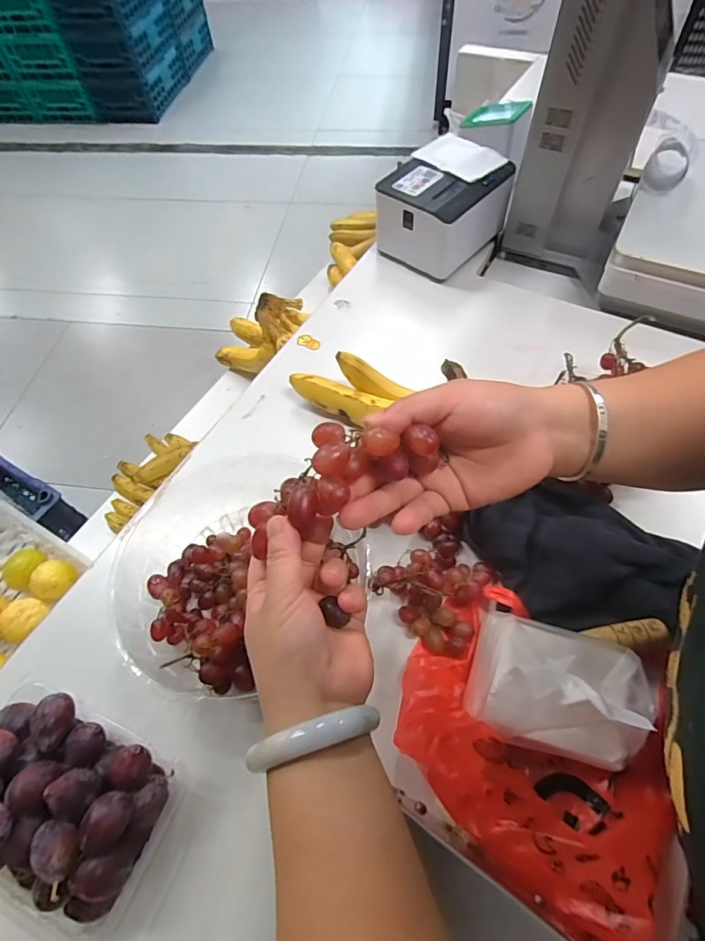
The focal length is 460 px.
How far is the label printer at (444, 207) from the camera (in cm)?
73.9
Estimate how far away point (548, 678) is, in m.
0.35
